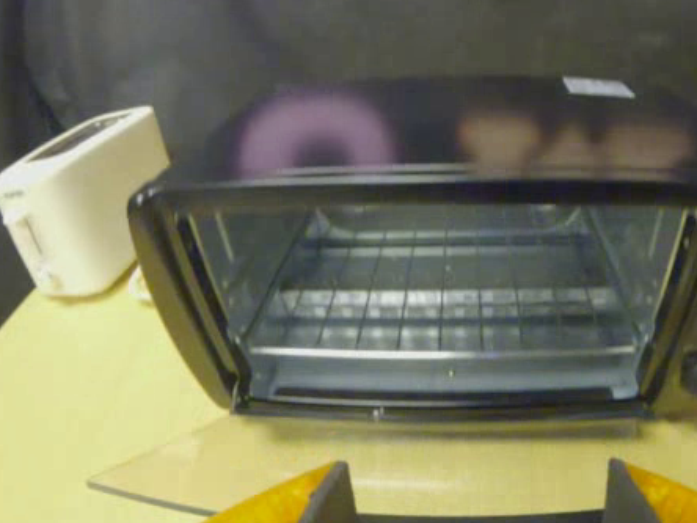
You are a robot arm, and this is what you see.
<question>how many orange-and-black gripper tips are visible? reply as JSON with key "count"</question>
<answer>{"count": 2}</answer>
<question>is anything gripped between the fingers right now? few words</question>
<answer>no, nothing gripped</answer>
<question>Point <542, 65> and point <346, 129>: which is further from the camera?</question>
<answer>point <542, 65></answer>
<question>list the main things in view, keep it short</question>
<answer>black toaster oven, white toaster, purple ring, blurry brownish items, yellowish tabletop, gripper tips</answer>
<question>So how far away from us is the white pop-up toaster @ <77, 197> in this picture? No need to be exact.</question>
<answer>~48 cm</answer>
